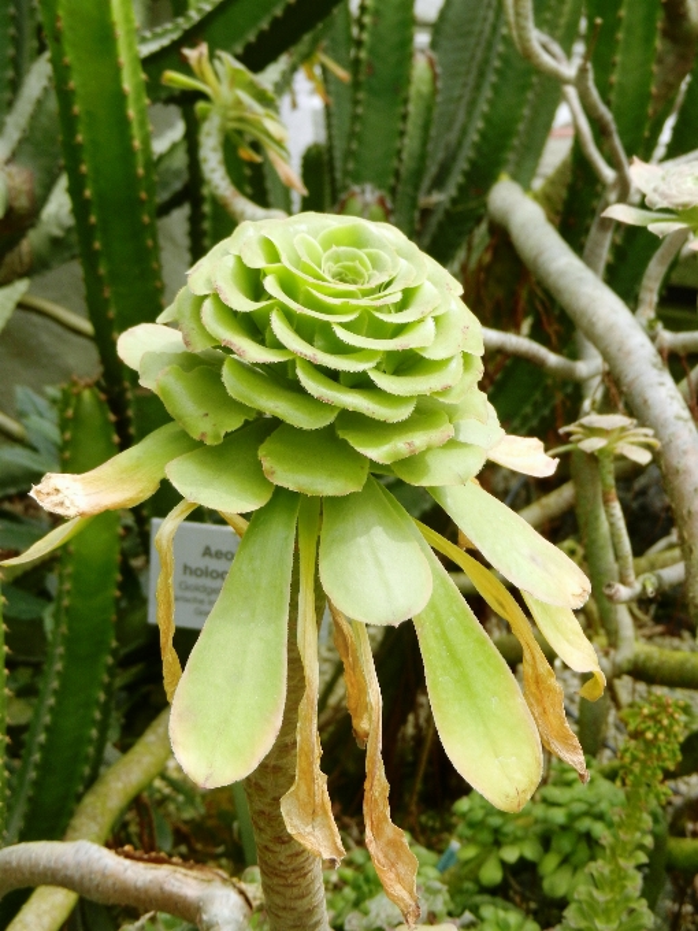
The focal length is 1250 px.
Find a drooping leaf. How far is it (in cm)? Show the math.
Position in the image: (308, 770)
Edge pixels: (305, 499), (316, 855)
Apparent span = √((316 − 305)² + (855 − 499)²) = 356 px
True span ≈ 14.9 cm
Depth = focal length × true span / apparent span = 1250 × 14.9 / 356 = 52.3 cm
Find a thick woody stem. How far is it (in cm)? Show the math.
Position in the image: (100, 819)
Edge pixels: (26, 928), (169, 709)
Apparent span = √((169 − 26)² + (928 − 709)²) = 262 px
True span ≈ 20.5 cm
Depth = focal length × true span / apparent span = 1250 × 20.5 / 262 = 97.8 cm
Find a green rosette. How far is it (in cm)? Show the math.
Position in the image: (326, 356)
Edge pixels: (167, 310), (493, 411)
Apparent span = √((493 − 167)² + (411 − 310)²) = 341 px
True span ≈ 15.3 cm
Depth = focal length × true span / apparent span = 1250 × 15.3 / 341 = 56.1 cm
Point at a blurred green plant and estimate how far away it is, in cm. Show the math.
Position in the image: (632, 820)
Edge pixels: (600, 930), (665, 697)
Apparent span = √((665 − 600)² + (930 − 697)²) = 242 px
True span ≈ 16.3 cm
Depth = focal length × true span / apparent span = 1250 × 16.3 / 242 = 84.2 cm
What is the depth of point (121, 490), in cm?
55.6
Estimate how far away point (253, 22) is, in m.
1.25
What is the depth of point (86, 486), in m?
0.56
